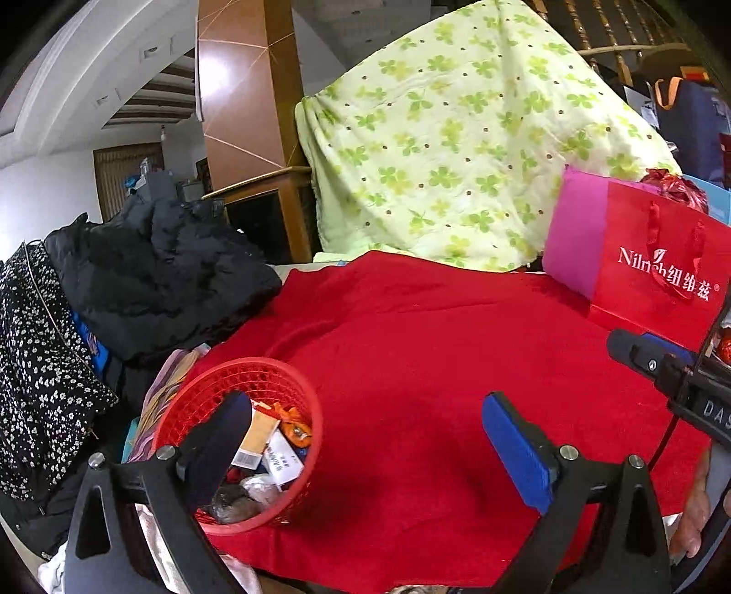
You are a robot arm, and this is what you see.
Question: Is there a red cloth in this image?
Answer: Yes.

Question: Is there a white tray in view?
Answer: No.

